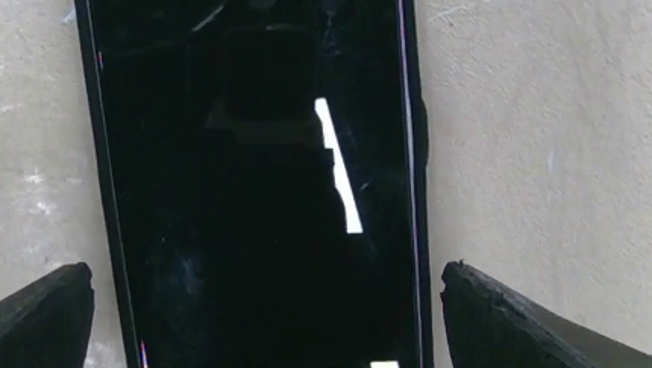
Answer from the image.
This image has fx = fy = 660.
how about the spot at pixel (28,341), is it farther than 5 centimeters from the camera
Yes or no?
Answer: yes
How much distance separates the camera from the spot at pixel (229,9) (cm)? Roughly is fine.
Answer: Estimated at 15 centimeters.
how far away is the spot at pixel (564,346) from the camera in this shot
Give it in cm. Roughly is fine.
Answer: 10 centimeters from the camera.
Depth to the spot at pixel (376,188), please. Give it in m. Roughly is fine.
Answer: Somewhere near 0.16 meters.
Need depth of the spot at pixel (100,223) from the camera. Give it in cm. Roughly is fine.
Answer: Roughly 16 centimeters from the viewpoint.
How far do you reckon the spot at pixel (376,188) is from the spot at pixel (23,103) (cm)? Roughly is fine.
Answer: My estimate is 9 centimeters.
